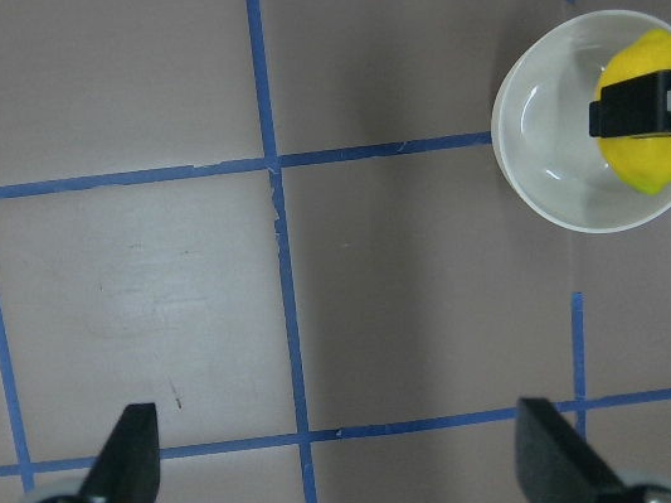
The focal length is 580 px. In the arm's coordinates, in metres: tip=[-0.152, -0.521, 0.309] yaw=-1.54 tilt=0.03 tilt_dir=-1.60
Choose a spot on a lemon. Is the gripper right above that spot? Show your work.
Lemon: at (646, 163)
Going straight down, the gripper lands at: (294, 229)
Offset right in the image ≈ 0.200 m
Offset up in the image ≈ 0.056 m
Image right, in the arm's axes = (cos(yaw), sin(yaw)) = (cos(-1.54), sin(-1.54)) = (0.031, -1.000)
Image up, in the arm's axes = (-sin(yaw), cos(yaw)) = (1.000, 0.031)
Move = offset right × image right + offset up × image up = 0.200 × (0.031, -1.000) + 0.056 × (1.000, 0.031) = (0.062, -0.198) m
New position = tip + move = (-0.152, -0.521) + (0.062, -0.198) = (-0.090, -0.719) m
Length of the move = √(0.062² + (-0.198)²) = 0.207 m
Lined up (within 0.02 m)? 0.207 ≥ 0.02, so no
